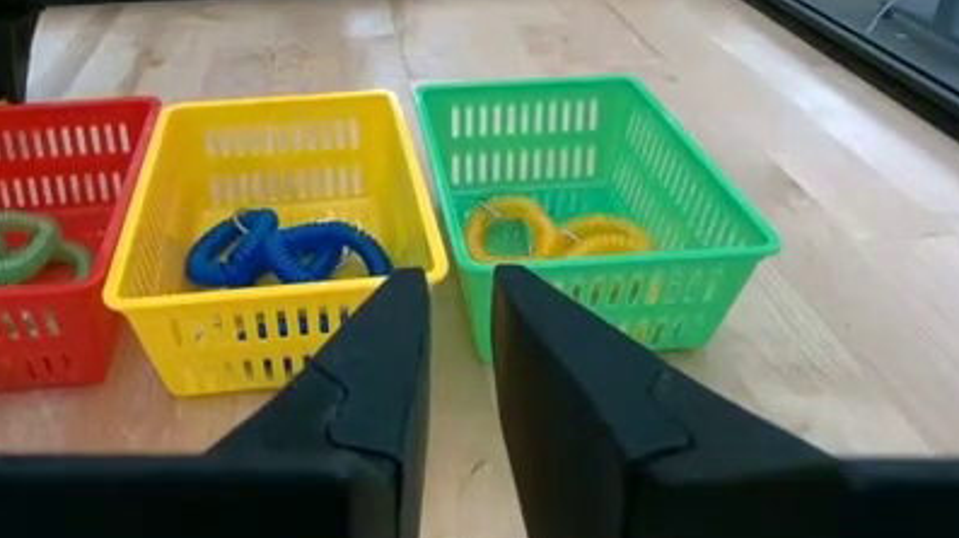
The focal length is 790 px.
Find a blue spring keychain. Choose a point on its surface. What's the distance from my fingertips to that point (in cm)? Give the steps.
Where the fingertips would meet: pixel (457, 299), depth ≈ 10.9 cm
Blue spring keychain: pixel (247, 252), depth ≈ 31.6 cm
Ahead = object depth − fingertip depth = 31.6 − 10.9 = 20.7 cm
Right of the fingertips ≈ -6.4 cm
Down from the fingertips ≈ 1.6 cm
Total distance = √(ahead² + right² + down²) = √(20.7² + (-6.4)² + 1.6²) = 21.7 cm
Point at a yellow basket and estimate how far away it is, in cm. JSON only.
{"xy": [307, 158], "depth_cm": 38.1}
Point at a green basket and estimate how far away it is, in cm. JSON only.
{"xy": [576, 143], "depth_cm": 39.0}
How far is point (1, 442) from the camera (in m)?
0.266
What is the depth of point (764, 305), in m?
0.317
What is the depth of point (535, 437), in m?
0.082
